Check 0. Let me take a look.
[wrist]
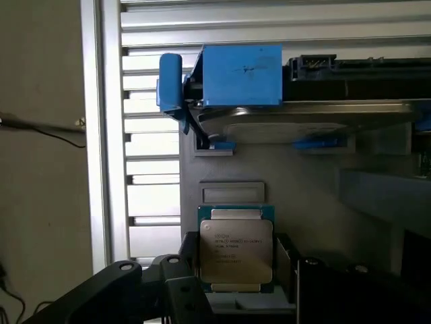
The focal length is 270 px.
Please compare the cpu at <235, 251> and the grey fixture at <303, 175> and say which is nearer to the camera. the cpu
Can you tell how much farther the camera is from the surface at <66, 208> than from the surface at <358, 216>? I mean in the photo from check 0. 83.8 cm
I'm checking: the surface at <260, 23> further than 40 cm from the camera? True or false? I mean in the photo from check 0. false
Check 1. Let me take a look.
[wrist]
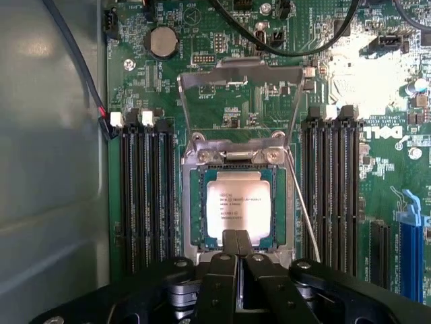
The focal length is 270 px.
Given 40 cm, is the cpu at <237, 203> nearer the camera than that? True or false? true
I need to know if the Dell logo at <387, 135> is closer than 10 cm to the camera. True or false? false
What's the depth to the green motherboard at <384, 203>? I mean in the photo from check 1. 18.1 cm
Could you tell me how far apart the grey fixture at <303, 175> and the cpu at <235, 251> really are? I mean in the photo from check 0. 12.2 cm
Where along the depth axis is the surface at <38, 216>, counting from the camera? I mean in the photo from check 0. 108.7 cm
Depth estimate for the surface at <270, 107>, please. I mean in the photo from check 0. 9.1 cm
